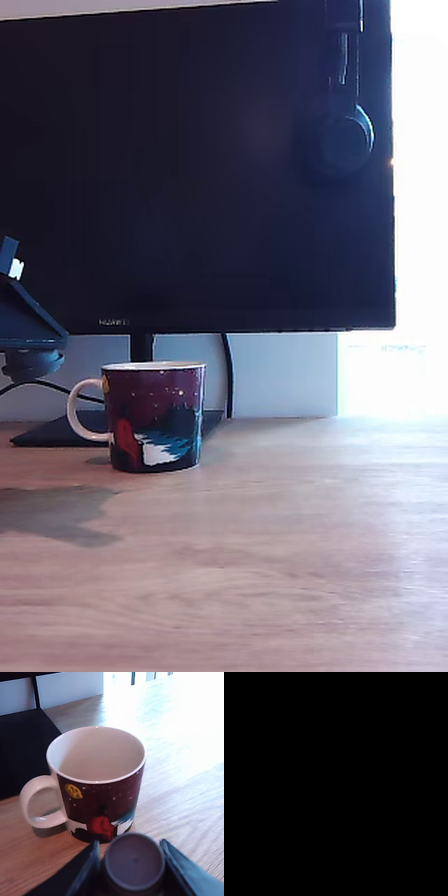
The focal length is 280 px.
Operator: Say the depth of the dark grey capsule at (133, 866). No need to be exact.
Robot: Around 0.11 m.
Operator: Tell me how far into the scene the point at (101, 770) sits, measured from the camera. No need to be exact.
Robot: Around 0.28 m.
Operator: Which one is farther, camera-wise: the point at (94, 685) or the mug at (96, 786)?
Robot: The point at (94, 685).
